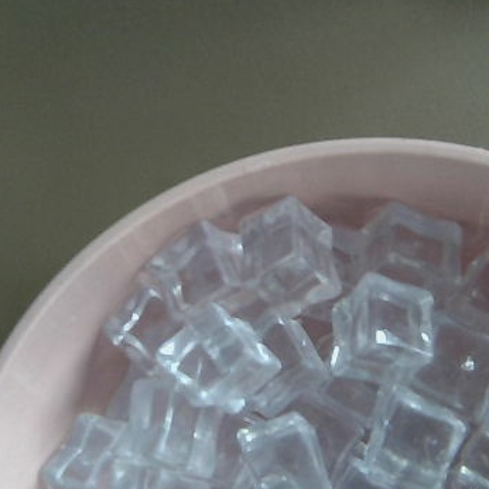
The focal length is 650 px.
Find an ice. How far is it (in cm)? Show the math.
Pixel: (75, 474)
Endpoints: (53, 455), (110, 470)
Apparent span = √((110 - 53)² + (470 - 455)²) = 59 px
Real span ≈ 1.7 cm
Depth = focal length × real span / apparent span = 650 × 1.7 / 59 = 18.7 cm
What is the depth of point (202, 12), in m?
0.250
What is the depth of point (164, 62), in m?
0.250
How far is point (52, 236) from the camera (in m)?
0.252
